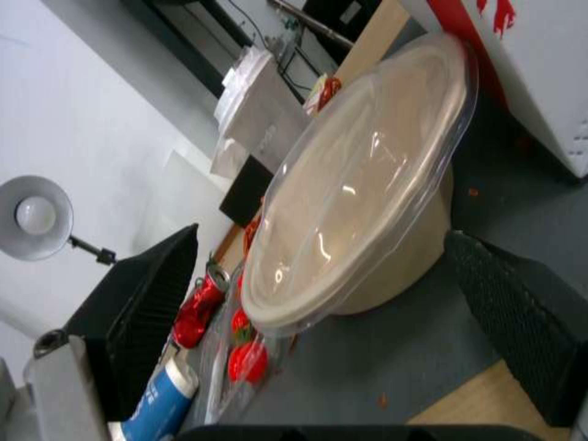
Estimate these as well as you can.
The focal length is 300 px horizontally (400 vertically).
Question: Tell me how far into the scene point [256, 379] sits, measured from the camera. (in inches)
Answer: 11.6 inches.

Question: What's the distance from my viewpoint to point [231, 191]? (in inches)
Answer: Around 27.8 inches.

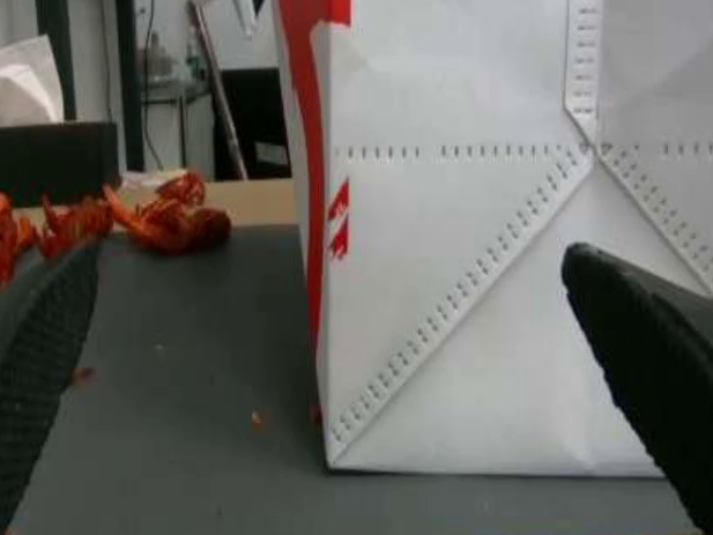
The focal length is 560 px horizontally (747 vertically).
Question: Tell me how far into the scene point [539, 507] sits, measured from the camera. (in inches)
Answer: 9.0 inches.

Question: What's the distance from my viewpoint to the bag seen at [476, 161]? (in inches)
Answer: Around 8.4 inches.

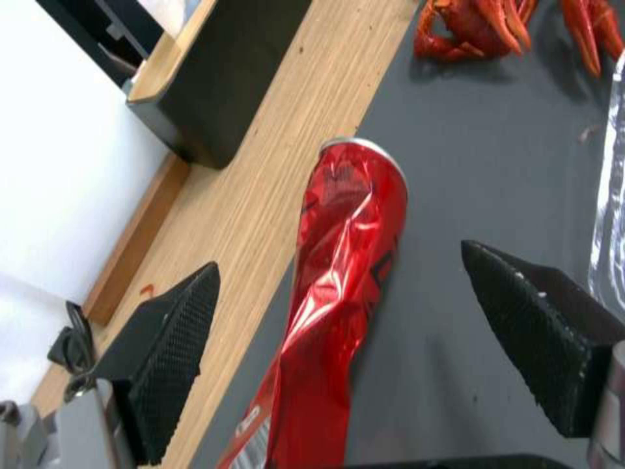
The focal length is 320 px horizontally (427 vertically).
Question: Tell me how far into the scene the black tissue box seen at [215, 72] sits, measured from the camera. (in inches)
Answer: 11.8 inches.

Question: What's the distance from my viewpoint to the crushed red can seen at [339, 281]? (in inches)
Answer: Around 5.7 inches.

